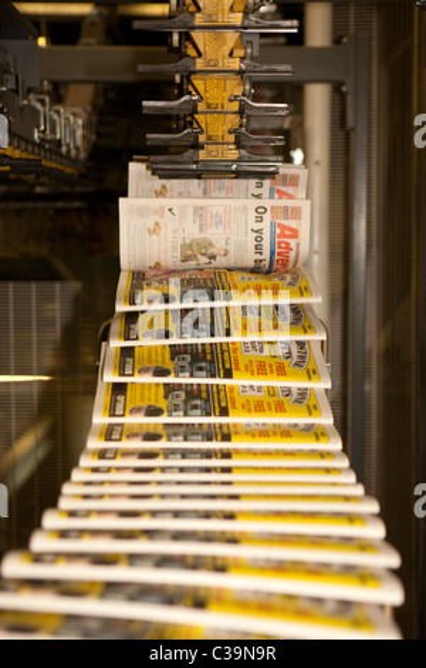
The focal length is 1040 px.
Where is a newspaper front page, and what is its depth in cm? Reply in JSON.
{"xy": [213, 289], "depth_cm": 166.6}
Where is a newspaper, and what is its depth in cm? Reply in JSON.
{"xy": [220, 546], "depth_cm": 118.4}
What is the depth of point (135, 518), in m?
1.240
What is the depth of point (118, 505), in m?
1.268
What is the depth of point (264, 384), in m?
1.551
